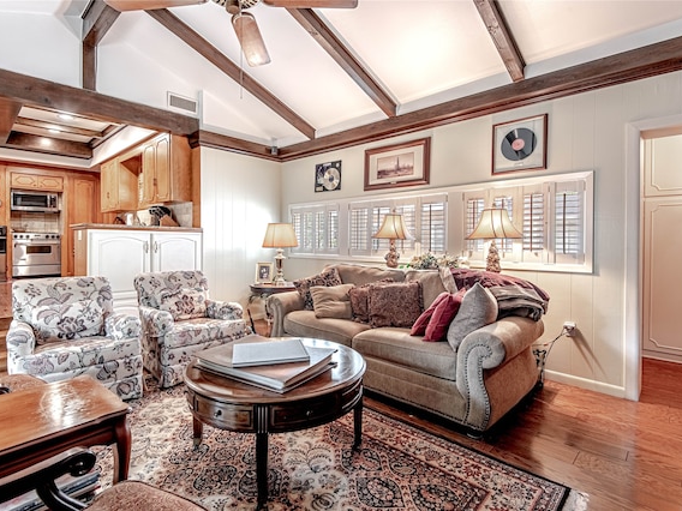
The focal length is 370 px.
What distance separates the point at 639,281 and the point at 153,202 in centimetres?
553

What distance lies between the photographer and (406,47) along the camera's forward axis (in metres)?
3.46

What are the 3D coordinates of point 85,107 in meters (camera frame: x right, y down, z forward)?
(-2.73, -1.58, 3.91)

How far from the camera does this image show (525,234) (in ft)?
11.2

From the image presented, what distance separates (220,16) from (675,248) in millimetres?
5102

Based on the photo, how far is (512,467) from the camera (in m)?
1.97

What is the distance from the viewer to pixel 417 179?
4.17 metres

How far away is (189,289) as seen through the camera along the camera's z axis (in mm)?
3525

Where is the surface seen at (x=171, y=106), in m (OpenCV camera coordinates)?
(-2.14, -1.87, 4.61)

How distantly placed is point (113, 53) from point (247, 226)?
99.8 inches

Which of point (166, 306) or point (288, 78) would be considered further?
point (288, 78)

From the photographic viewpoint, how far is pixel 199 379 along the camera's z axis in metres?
1.79

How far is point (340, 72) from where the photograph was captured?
404 centimetres

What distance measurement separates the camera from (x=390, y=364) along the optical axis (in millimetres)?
2693

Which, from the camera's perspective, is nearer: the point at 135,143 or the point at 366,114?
the point at 366,114

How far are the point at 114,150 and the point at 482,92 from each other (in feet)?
18.6

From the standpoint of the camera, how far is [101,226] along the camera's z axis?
4.06m

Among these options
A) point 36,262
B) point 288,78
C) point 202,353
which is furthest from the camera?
point 36,262

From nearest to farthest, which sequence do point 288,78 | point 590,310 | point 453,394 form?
point 453,394 → point 590,310 → point 288,78

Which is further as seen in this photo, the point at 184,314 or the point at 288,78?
the point at 288,78

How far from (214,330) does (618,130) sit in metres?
3.66

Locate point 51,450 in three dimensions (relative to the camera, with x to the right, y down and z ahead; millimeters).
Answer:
(-901, 606, 1131)

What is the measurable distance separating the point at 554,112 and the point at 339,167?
253 cm
